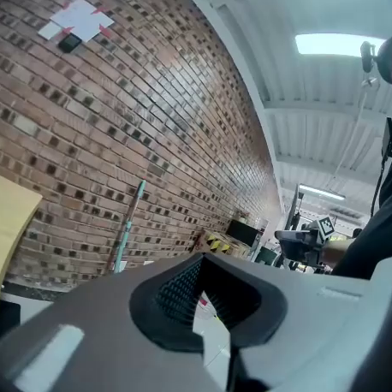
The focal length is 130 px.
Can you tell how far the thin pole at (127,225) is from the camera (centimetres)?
71.0 cm.
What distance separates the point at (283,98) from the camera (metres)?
1.423 m.
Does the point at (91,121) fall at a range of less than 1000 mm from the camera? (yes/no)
Yes.
